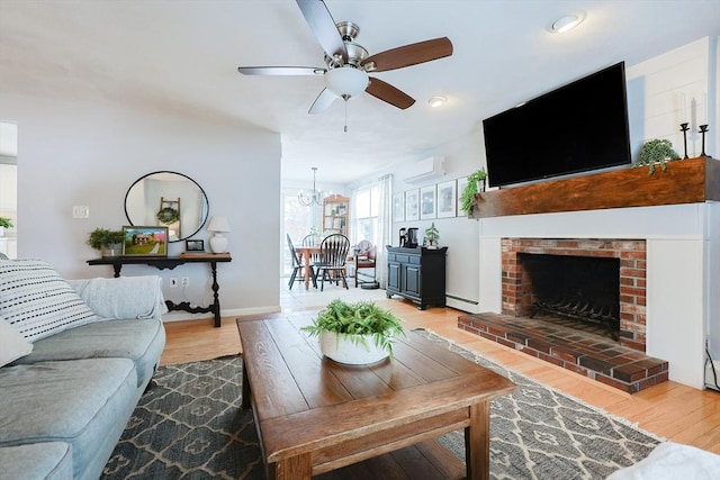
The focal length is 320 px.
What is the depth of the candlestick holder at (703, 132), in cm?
202.1
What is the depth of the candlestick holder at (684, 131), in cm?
209.8
